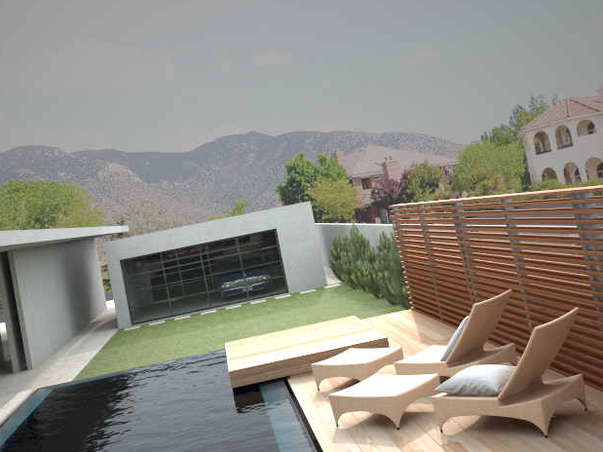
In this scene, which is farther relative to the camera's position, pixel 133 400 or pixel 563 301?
pixel 133 400

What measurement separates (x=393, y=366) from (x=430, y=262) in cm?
265

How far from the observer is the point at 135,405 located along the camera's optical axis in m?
11.0

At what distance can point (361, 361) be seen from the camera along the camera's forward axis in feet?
31.1

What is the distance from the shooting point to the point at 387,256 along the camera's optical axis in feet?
66.2

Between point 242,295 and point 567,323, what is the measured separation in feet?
70.8

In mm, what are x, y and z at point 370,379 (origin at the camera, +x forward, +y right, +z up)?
(8538, 661, -1464)

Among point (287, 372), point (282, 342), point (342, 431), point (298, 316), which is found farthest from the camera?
point (298, 316)

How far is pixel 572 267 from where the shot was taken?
7.76 meters

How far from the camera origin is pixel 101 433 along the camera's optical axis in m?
9.88

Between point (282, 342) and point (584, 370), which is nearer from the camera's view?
point (584, 370)

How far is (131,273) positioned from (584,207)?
72.3 ft

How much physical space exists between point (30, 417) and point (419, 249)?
235 inches

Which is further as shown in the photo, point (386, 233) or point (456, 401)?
point (386, 233)

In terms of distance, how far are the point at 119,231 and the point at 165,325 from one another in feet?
27.2

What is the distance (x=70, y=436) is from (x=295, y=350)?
297 cm

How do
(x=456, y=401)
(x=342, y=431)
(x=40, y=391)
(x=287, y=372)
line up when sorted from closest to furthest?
(x=456, y=401) < (x=342, y=431) < (x=287, y=372) < (x=40, y=391)

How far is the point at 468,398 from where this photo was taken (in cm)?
713

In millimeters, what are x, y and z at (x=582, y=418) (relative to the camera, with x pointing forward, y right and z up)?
(7019, 2186, -1486)

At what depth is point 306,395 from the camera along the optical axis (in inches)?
383

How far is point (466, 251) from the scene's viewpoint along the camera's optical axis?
1082 centimetres

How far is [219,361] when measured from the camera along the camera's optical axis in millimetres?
13156

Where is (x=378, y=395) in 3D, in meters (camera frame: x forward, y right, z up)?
(7.79, 0.67, -1.48)
